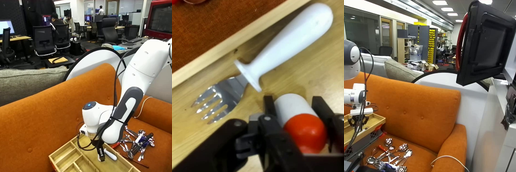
### depth of the white-handled fork @ [268, 57]
[centimeters] Digits only.
15.7

### How far from pixel [245, 148] is the white-handled fork @ [268, 57] in centimeters? Digits only.
7.2

### Can you tell how far pixel [212, 38] is from the camera in centimeters? Digits only.
28.6

### Along the viewing direction, how far away is pixel [297, 152] in centimeters? Digits only.
8.9

### Need to know if pixel [192, 167] is further from the camera than pixel [278, 131].
No

### For this photo, is pixel [245, 148] or pixel [235, 65] closer to the camera?
pixel [245, 148]

### Find the real distance, not the image one, between pixel [212, 38] and pixel [192, 167]. [centimeters] Digits only.
22.7

